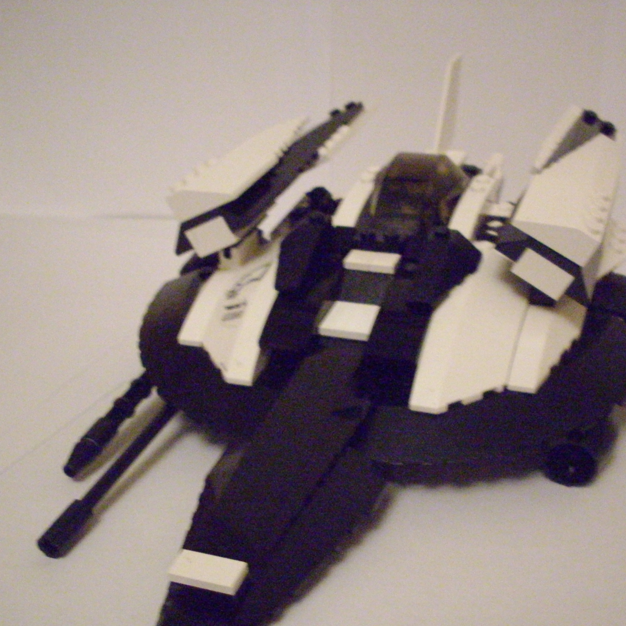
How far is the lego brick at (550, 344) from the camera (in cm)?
30.9
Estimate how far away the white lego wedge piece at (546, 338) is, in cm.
30.9
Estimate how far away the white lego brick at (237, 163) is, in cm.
34.9
